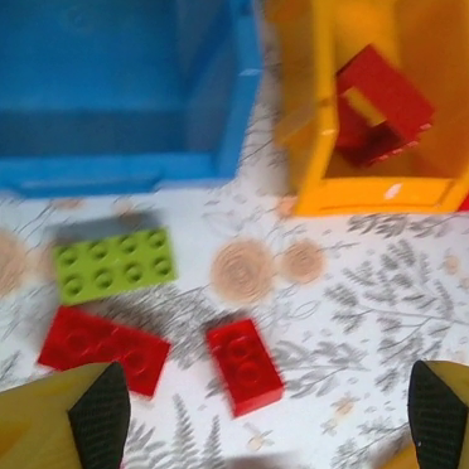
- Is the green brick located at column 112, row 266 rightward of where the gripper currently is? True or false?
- False.
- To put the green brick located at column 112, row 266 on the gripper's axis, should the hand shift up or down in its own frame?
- Down.
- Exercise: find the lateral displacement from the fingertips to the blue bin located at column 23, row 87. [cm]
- 14.1 centimeters to the left.
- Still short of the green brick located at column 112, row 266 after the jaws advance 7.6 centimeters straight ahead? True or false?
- True.
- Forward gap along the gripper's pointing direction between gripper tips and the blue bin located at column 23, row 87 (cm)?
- 21.8 centimeters.
